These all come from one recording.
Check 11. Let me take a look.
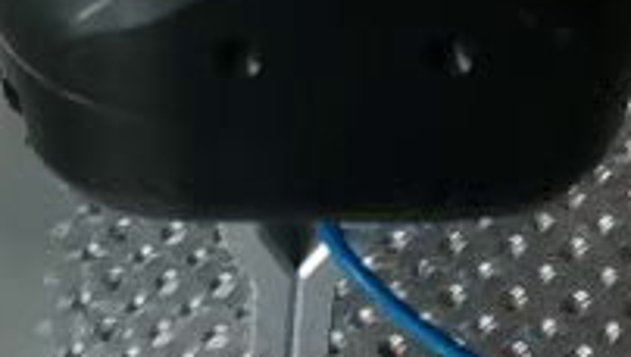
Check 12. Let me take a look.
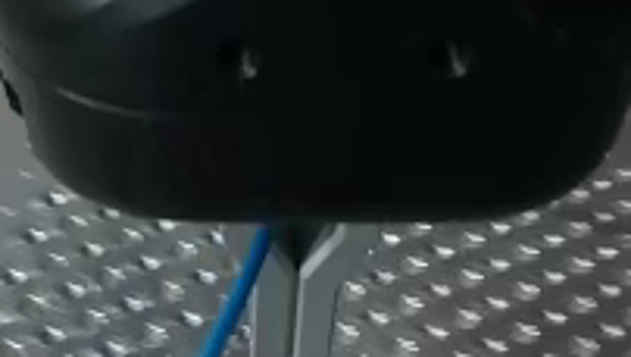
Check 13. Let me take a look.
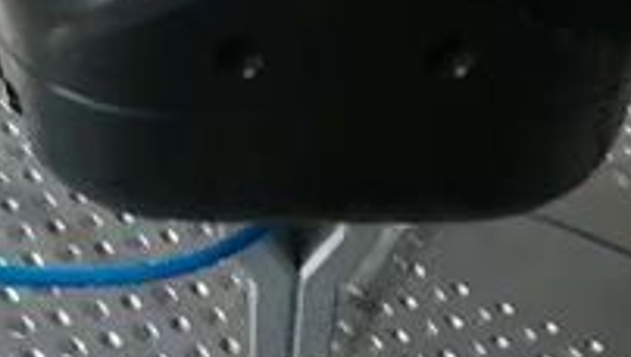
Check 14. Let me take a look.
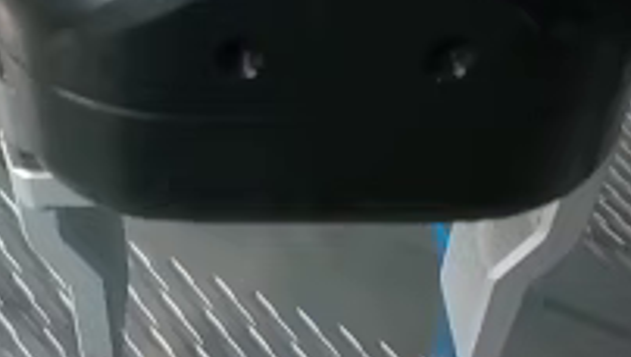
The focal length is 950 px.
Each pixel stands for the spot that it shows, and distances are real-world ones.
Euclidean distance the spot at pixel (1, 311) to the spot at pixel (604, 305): 30.6 centimetres
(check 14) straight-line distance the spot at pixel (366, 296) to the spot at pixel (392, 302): 1.2 centimetres
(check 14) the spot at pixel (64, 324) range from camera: 37.1 centimetres
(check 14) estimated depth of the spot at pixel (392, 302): 44.9 centimetres
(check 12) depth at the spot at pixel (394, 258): 34.4 centimetres
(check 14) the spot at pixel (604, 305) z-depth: 50.4 centimetres
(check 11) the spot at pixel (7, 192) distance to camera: 35.7 centimetres
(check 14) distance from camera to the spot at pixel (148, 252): 41.4 centimetres
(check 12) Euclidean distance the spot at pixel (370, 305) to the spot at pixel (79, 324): 9.8 centimetres
